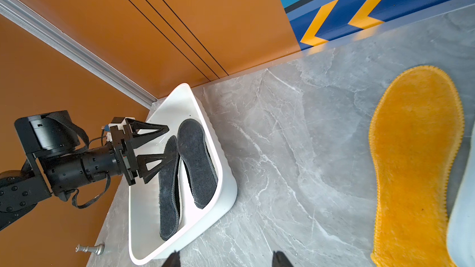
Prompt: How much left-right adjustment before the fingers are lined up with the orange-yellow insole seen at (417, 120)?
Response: 22.7 centimeters to the right, approximately.

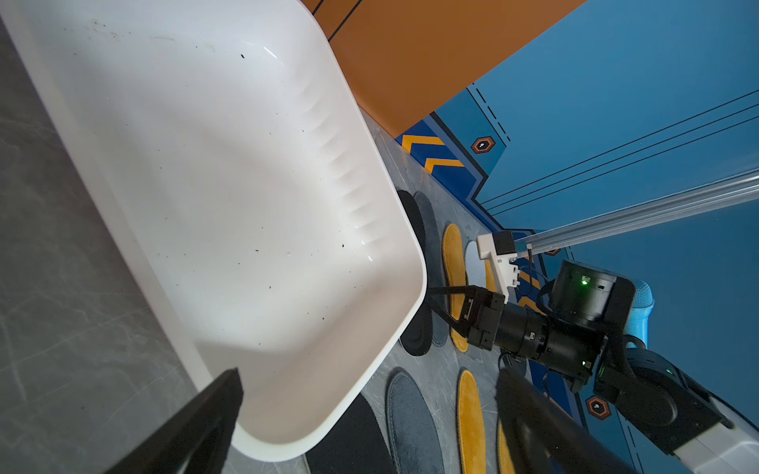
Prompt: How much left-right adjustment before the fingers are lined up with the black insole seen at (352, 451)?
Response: 1.8 centimeters to the left, approximately.

